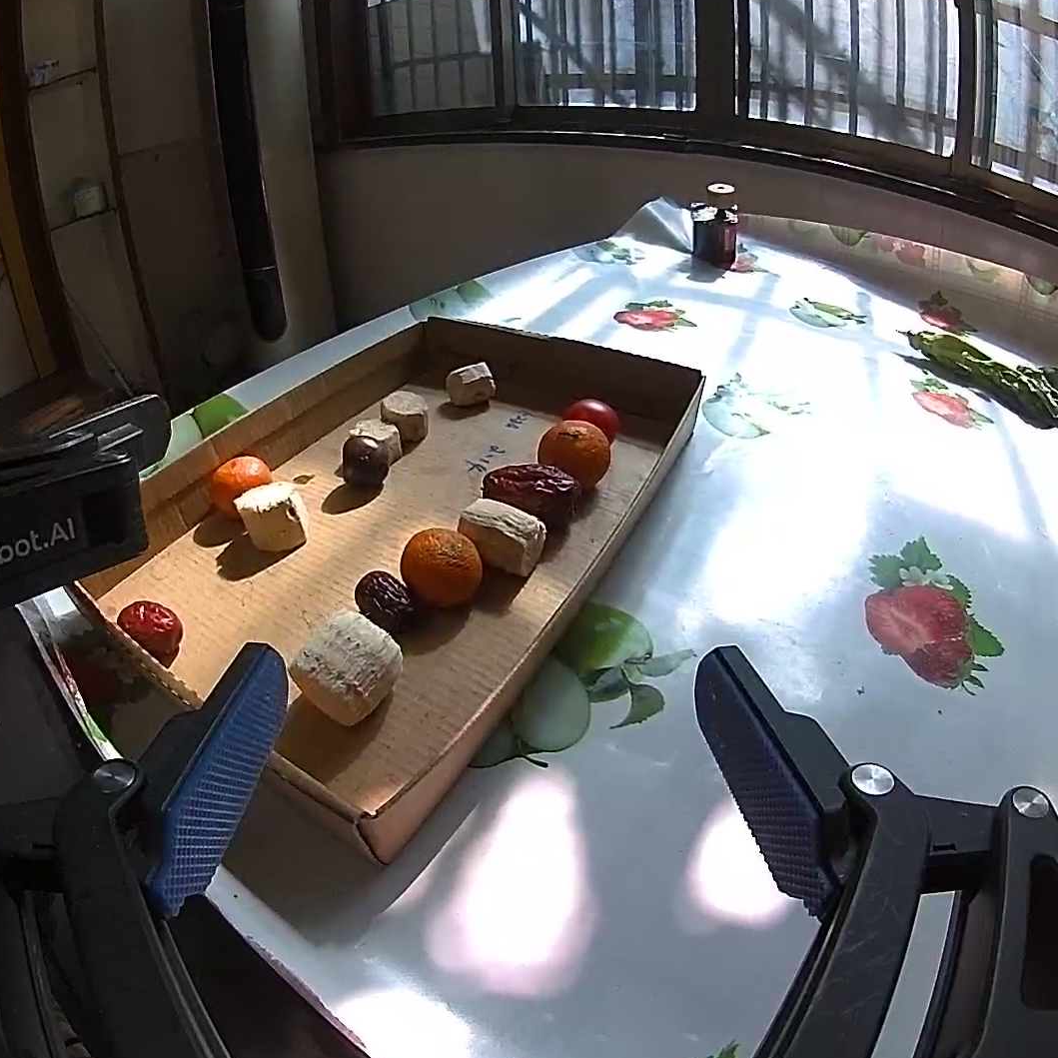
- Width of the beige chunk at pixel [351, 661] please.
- Something like 0.032 meters.
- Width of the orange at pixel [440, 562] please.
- Something like 0.031 meters.
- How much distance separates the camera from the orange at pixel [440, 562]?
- 0.230 meters from the camera.
